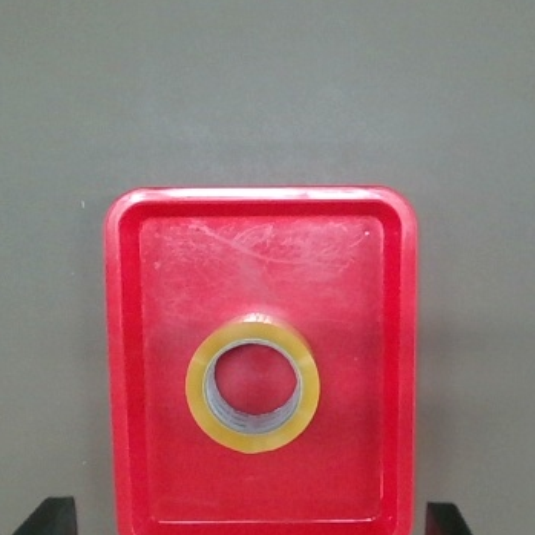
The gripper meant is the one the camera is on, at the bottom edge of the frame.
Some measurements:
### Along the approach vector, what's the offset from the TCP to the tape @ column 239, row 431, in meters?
0.328m ahead.

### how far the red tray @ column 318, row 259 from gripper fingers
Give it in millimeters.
I'd put it at 383mm.

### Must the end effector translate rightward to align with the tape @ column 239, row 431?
no

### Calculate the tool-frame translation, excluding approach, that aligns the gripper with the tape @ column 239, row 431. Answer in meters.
Go 0.034m to the left and 0.090m down.

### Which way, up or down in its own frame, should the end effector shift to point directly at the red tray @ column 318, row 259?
It's up.

